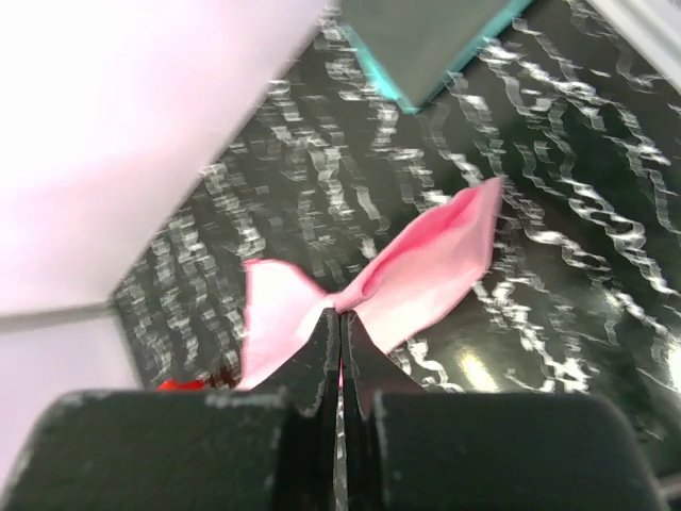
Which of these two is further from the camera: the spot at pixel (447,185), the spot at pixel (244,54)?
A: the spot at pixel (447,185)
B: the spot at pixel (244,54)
B
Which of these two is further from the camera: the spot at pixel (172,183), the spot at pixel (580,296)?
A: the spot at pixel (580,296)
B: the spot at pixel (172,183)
B
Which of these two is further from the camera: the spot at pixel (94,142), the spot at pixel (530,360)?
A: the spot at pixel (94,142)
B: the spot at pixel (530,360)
A
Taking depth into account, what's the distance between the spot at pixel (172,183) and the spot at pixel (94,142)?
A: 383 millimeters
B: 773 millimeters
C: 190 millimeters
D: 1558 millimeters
C
